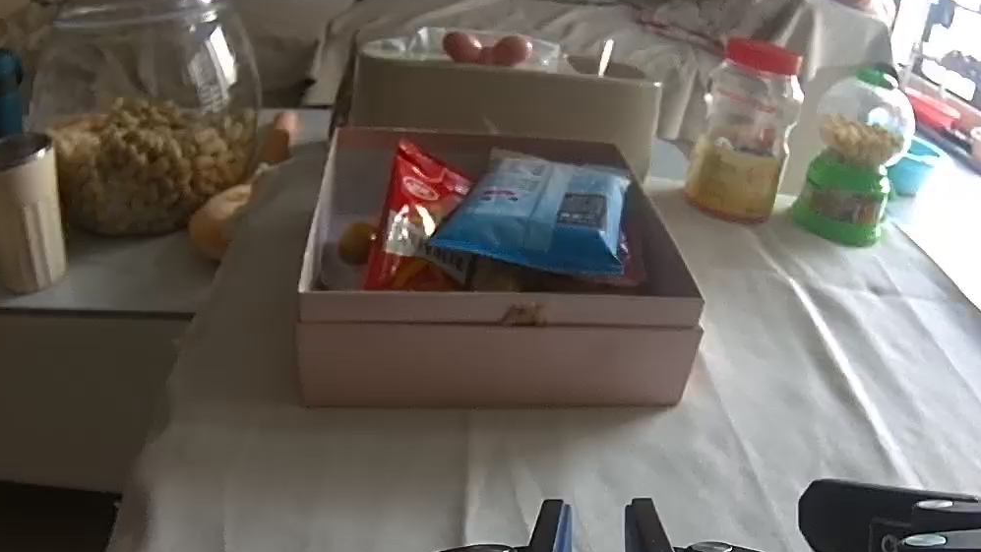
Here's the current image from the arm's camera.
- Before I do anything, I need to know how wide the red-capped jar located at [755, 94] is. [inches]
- roughly 2.7 in
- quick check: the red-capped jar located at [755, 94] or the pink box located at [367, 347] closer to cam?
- the pink box
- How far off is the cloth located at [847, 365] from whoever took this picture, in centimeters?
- roughly 45.6 cm
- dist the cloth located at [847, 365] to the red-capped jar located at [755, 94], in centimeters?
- roughly 24.5 cm
